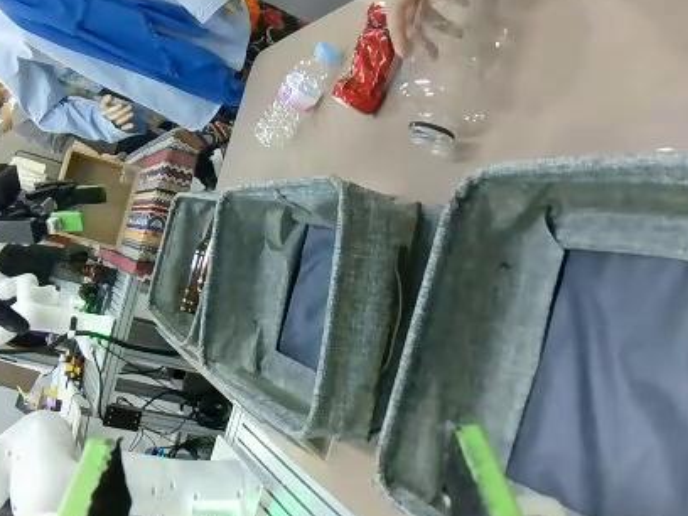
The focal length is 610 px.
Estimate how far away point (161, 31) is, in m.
1.18
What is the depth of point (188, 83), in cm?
123.0
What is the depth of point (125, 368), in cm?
242.1
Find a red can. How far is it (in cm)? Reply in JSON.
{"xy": [365, 88], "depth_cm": 65.3}
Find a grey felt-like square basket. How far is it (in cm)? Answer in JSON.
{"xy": [263, 220], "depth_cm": 74.7}
